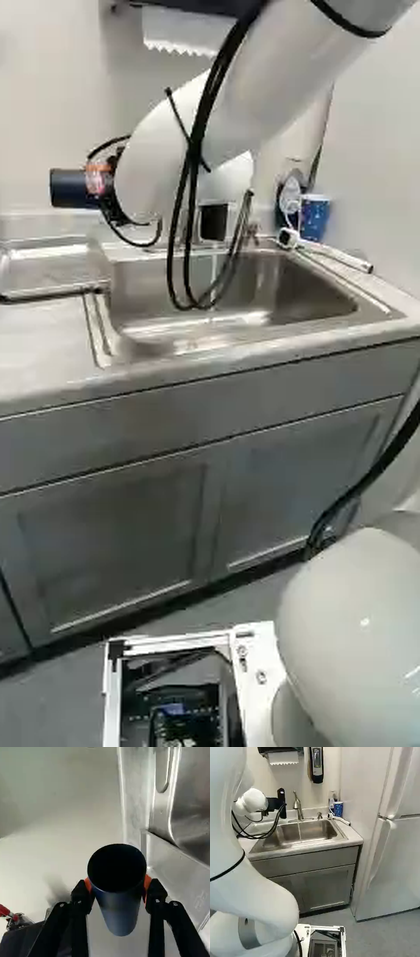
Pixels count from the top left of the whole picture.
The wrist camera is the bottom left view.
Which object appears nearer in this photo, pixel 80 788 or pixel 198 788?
pixel 198 788

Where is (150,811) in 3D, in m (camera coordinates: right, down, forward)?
(0.167, -0.146, 0.370)

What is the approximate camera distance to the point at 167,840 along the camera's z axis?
0.313m

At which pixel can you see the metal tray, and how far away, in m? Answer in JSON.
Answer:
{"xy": [184, 874], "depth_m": 0.265}

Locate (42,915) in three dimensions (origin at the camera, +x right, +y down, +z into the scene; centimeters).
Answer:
(-35.0, 35.9, 61.5)

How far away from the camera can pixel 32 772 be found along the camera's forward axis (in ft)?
1.034

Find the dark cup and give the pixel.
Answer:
(121,915)

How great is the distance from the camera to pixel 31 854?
43.0cm

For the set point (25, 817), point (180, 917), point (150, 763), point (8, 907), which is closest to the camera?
point (180, 917)

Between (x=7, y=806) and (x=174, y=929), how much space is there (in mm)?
486

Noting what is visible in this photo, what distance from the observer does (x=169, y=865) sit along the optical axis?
32.3cm

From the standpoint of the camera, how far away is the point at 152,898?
0.382 ft

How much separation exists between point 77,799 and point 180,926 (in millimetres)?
404

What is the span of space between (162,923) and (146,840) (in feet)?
1.263

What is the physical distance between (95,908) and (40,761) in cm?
49.1

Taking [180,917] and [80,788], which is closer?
[180,917]

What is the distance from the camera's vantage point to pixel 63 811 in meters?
0.377

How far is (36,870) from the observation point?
1.541ft

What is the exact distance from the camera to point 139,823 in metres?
0.413
